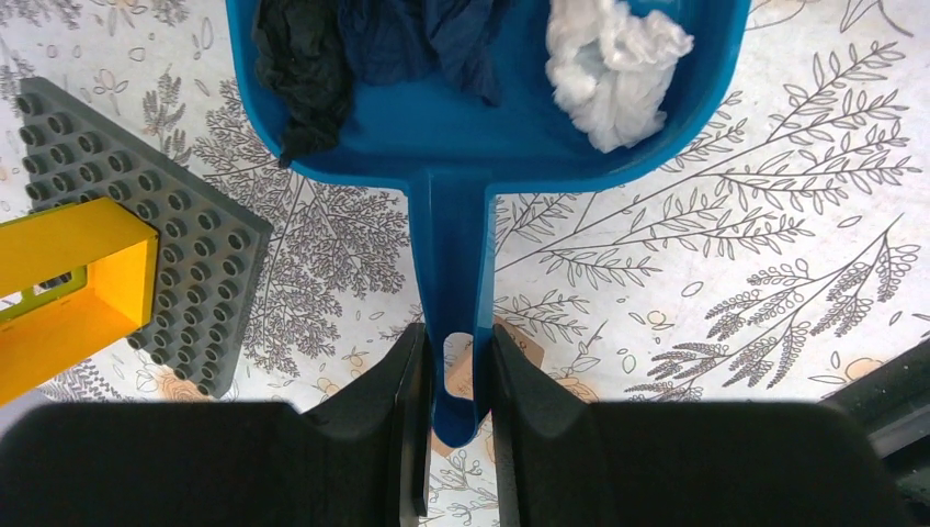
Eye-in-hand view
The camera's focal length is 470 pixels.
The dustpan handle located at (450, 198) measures 1.8 centimeters across.
